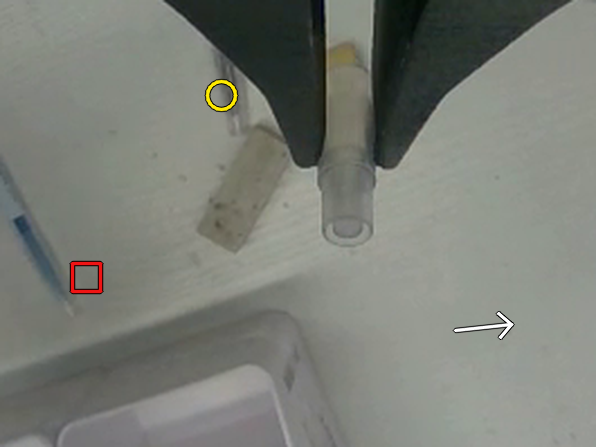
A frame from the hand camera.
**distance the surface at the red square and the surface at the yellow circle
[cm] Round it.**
11

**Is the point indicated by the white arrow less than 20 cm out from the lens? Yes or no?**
No.

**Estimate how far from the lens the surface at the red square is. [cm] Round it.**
41

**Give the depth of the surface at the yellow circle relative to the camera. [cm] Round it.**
38

